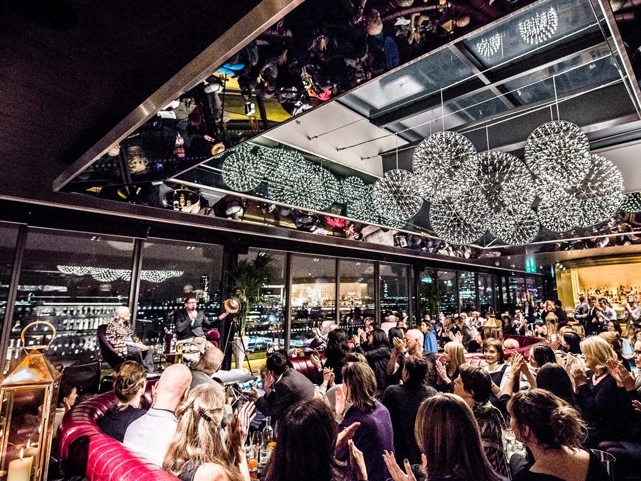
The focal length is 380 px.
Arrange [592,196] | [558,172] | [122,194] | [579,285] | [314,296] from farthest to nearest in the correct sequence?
[579,285] > [314,296] > [122,194] > [592,196] > [558,172]

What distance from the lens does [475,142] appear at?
20.9 ft

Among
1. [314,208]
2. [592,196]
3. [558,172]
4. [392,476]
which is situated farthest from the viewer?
[314,208]

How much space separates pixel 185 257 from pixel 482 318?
8.56m

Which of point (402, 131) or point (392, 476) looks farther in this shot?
point (402, 131)

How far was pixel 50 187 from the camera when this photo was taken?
5111 mm

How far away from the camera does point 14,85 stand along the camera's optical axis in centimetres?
272

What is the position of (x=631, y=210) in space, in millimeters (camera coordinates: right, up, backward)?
(6560, 626, -7087)

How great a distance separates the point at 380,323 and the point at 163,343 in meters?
6.04

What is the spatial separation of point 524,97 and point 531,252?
340 inches

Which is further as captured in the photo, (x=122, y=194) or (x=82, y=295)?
(x=82, y=295)

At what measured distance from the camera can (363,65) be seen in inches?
91.2

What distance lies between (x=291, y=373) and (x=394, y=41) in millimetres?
2870

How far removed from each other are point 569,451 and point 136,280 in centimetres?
724

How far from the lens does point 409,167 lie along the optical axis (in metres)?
7.28

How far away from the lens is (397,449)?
308 cm

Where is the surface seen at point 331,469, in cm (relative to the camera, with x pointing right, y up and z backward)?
(6, -102, -175)

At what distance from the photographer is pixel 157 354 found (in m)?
7.69

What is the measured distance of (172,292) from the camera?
7853mm

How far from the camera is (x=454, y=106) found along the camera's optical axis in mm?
5448

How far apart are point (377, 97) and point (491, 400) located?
427 centimetres

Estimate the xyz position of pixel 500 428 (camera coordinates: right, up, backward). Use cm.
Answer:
(110, -114, -221)

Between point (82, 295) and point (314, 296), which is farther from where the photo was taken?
point (314, 296)
